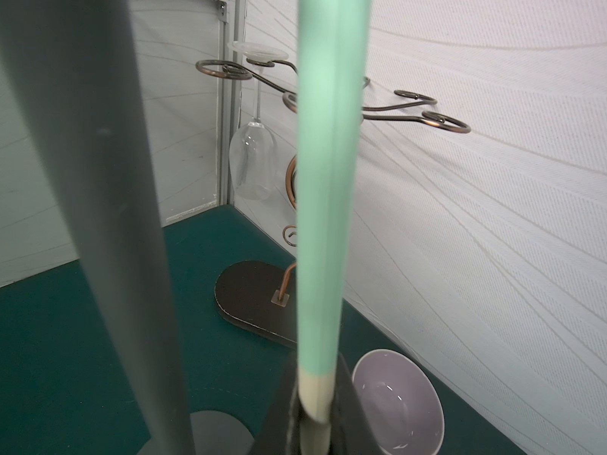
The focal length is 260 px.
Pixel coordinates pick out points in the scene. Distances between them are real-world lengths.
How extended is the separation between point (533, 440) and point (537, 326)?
0.17 m

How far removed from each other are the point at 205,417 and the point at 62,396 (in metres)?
0.16

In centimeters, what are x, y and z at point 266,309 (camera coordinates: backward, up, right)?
(-42.8, -12.7, -6.0)

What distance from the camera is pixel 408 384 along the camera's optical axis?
1.196ft

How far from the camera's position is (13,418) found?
280 mm

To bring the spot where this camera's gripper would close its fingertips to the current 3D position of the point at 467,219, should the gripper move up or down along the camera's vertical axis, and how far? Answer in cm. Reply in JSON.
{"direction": "up", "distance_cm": 5.9}

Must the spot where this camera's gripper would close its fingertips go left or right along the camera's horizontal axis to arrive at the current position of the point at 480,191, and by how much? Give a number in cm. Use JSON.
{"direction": "right", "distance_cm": 21.5}

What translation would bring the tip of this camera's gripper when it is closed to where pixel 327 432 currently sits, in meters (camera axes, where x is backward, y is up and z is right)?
(0.031, 0.000, 0.002)

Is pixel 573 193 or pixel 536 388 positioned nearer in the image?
pixel 573 193

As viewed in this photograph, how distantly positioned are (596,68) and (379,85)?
20.9 centimetres

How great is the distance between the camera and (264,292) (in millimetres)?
456

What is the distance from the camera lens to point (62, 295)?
0.38 meters

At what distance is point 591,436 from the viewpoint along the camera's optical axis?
314mm

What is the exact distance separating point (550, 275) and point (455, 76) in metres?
0.25

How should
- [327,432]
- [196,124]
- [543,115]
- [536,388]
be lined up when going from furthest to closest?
[196,124]
[536,388]
[543,115]
[327,432]

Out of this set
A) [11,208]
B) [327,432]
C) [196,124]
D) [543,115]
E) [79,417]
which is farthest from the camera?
[196,124]

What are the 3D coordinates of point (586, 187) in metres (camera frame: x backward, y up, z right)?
(-0.252, 0.038, 0.293)

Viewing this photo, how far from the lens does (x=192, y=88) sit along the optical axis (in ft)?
1.52

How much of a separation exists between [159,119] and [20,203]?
22.2cm

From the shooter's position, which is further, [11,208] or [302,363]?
[11,208]

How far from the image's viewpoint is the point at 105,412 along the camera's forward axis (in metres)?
0.30

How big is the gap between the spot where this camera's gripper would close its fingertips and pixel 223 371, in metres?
0.32

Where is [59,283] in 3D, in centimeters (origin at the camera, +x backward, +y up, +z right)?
(-39.7, -7.8, -36.5)

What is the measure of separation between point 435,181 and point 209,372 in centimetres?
38.9

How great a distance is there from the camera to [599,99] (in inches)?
8.81

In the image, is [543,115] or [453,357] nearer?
[543,115]

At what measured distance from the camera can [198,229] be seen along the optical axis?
554 mm
